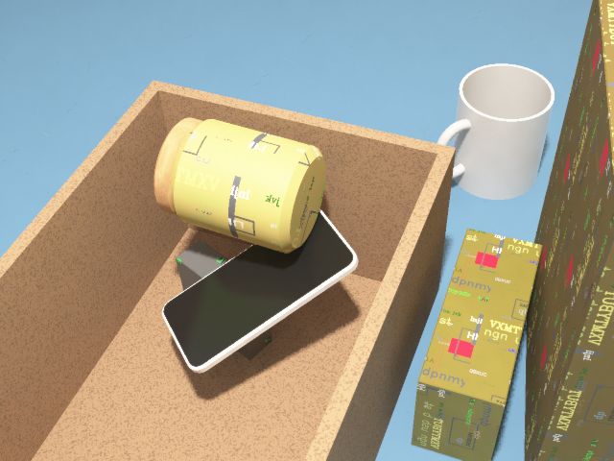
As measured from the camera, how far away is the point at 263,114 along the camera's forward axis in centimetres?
64.1

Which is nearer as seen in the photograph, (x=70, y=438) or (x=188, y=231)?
(x=70, y=438)

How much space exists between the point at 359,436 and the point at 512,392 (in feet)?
0.619

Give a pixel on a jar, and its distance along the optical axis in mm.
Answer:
(241, 182), 571 mm

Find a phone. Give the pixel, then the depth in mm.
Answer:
(254,294), 617 mm

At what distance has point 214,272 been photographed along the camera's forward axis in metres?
0.642

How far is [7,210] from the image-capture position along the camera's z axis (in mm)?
822

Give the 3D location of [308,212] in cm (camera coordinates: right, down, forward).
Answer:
(0.1, -1.3, 60.7)

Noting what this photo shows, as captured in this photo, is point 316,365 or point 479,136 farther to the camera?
point 479,136

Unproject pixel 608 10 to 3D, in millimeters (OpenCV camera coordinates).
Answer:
(188, -137, 502)

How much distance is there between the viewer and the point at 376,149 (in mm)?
621

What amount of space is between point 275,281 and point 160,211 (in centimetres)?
16.3

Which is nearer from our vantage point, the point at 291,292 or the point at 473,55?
the point at 291,292

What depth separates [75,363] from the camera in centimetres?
65.3

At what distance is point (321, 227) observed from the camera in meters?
0.634

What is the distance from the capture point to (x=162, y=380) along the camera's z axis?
672 millimetres

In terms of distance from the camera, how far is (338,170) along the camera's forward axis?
2.143ft

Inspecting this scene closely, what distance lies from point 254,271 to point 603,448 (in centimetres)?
27.9

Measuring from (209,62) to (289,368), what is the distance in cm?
45.5
